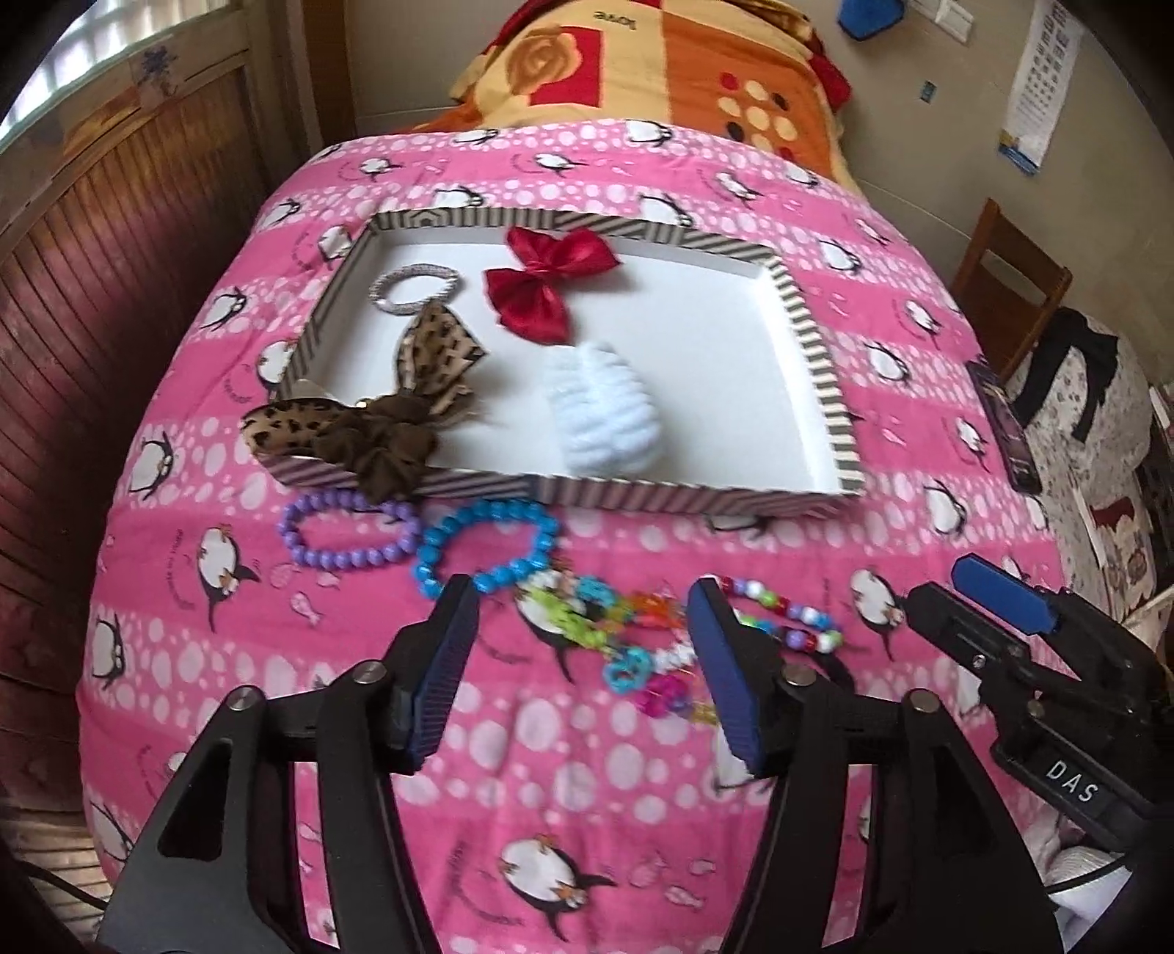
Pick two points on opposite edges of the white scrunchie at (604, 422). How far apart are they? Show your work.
True size ≈ 4.8 cm
Opposite edges: (556, 421), (652, 399)
Size in the image = sqrt((652 - 556)^2 + (421 - 399)^2) = 98 px
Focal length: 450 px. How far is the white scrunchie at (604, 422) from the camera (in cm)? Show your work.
Depth = focal length * true size / size in the image = 450 * 4.8 / 98 = 22.0 cm
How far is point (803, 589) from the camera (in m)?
0.227
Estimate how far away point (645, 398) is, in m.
0.214
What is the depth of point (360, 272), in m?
0.282
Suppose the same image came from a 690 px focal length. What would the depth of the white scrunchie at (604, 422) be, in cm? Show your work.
Depth = focal length * true size / size in the image = 690 * 4.8 / 98 = 33.8 cm
